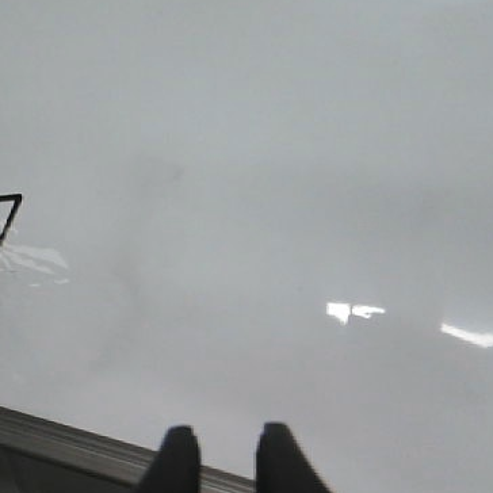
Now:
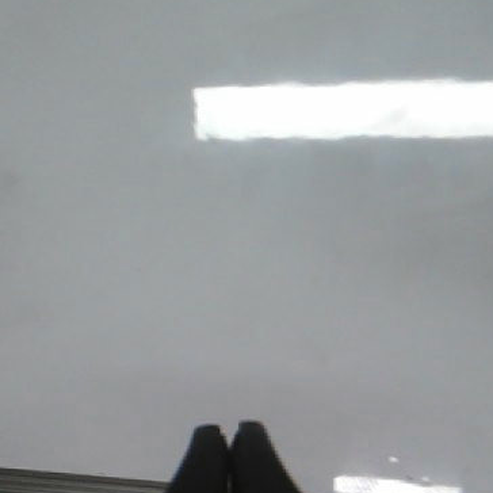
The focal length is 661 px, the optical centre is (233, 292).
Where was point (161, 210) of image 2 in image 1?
[333, 228]
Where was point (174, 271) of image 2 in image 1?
[339, 295]
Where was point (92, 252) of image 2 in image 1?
[258, 263]
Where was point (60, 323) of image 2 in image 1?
[222, 329]
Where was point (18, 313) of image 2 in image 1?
[183, 312]
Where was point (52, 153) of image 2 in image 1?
[224, 149]
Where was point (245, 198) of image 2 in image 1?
[426, 227]
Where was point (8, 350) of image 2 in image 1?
[173, 346]
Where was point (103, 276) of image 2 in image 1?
[267, 290]
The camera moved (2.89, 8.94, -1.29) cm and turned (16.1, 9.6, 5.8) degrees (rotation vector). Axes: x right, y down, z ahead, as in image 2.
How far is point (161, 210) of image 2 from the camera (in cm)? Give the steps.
Same point in image 1: (333, 228)
Lens distortion: small
Corrected for the turn = (333, 228) rotated by (-16.1, -9.6, -5.8) degrees = (224, 411)
Shift in y = 411 - 210 = 201 px
Pixels from centre = 411 - 292 = 119 px
Depth = (focal length * move down - pixels from centre * move ahead) / shift = (661 * 8.94 - 119 * (-1.29)) / 201 = (5909.34 - (-153.51)) / 201 = 6062.85 / 201 = 30.2 cm
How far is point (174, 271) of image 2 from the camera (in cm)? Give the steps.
Same point in image 1: (339, 295)
Lens distortion: small
Corrected for the turn = (339, 295) rotated by (-16.1, -9.6, -5.8) degrees = (238, 479)
Shift in y = 479 - 271 = 208 px
Pixels from centre = 479 - 292 = 187 px
Depth = (focal length * move down - pixels from centre * move ahead) / shift = (661 * 8.94 - 187 * (-1.29)) / 208 = (5909.34 - (-241.23)) / 208 = 6150.57 / 208 = 29.6 cm
